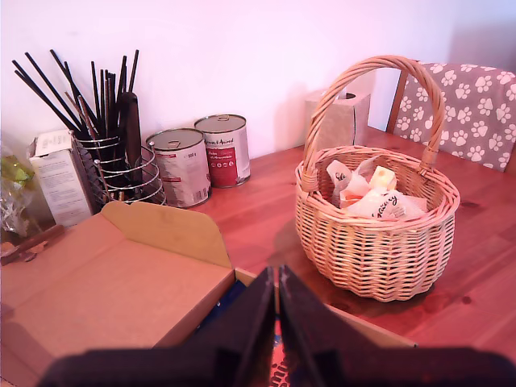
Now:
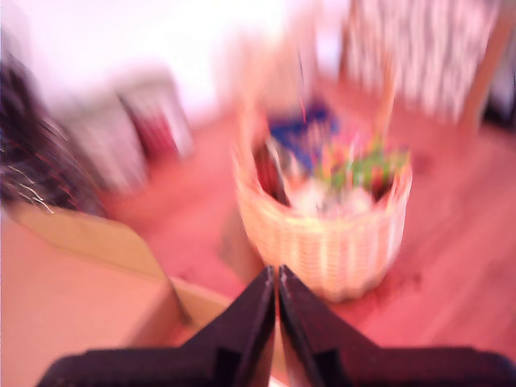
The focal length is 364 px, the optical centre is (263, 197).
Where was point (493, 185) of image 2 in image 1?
out of view
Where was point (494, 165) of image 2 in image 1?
out of view
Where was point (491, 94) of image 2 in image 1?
out of view
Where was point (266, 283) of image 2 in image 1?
on the gripper
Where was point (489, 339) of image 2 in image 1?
out of view
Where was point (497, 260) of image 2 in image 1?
out of view
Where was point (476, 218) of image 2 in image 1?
out of view
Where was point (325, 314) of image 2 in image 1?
on the gripper
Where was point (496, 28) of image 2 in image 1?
out of view
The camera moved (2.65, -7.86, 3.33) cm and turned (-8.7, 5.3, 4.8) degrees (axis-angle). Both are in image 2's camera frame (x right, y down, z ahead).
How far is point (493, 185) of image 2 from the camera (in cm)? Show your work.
In image 1: out of view, so can't triangulate
Depth ≈ 58.5 cm
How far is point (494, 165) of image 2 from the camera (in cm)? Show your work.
In image 1: out of view, so can't triangulate
Depth ≈ 62.5 cm
